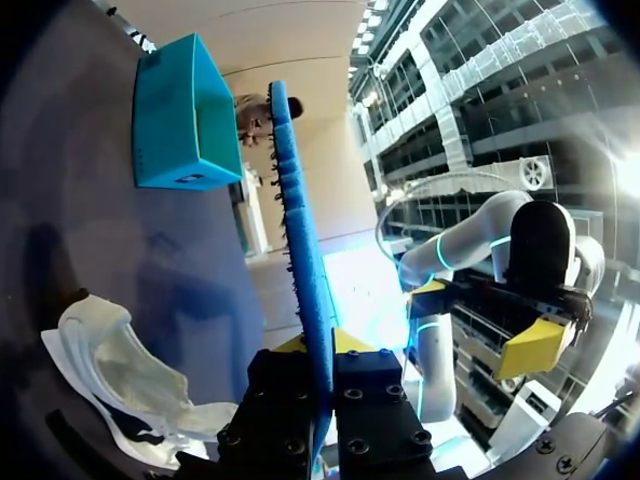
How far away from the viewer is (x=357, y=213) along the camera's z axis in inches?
95.77

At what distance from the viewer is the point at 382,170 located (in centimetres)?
732.3

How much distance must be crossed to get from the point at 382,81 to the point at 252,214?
6.528 m

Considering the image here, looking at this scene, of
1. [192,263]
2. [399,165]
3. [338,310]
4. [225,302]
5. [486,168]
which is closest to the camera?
[192,263]

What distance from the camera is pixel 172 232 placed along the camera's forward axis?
0.427 m

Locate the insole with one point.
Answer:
(300, 223)

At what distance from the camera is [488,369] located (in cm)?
409.4

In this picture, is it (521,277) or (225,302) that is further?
(225,302)

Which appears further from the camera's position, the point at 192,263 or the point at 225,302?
the point at 225,302

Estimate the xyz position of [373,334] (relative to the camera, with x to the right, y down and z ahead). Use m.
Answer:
(0.490, 0.871, 1.925)

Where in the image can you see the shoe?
(124,372)

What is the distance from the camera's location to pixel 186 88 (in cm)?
27.9

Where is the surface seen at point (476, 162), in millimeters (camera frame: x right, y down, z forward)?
(3549, -1784, 4093)

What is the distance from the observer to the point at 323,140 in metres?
2.416

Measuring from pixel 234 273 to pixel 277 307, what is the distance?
60.47 inches

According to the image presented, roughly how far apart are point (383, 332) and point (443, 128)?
468.8cm

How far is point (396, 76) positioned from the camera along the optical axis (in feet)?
17.055

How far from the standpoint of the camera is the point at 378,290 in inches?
78.10

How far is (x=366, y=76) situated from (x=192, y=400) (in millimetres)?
8220
